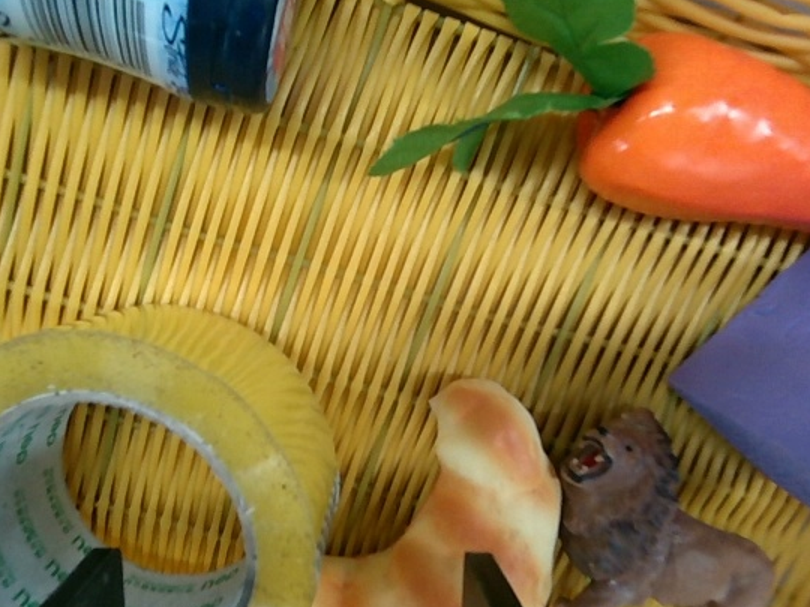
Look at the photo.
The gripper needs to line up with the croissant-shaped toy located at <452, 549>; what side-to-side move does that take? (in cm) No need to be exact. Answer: 5 to the right
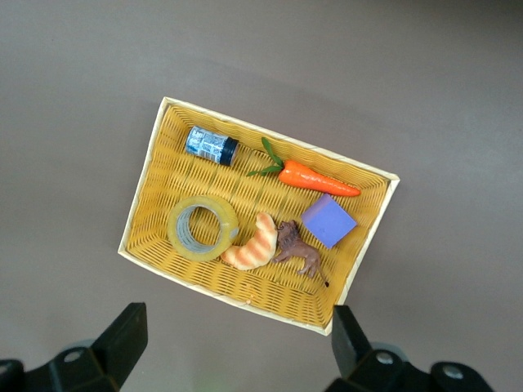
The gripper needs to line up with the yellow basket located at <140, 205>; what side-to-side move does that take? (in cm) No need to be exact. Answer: 19 to the left
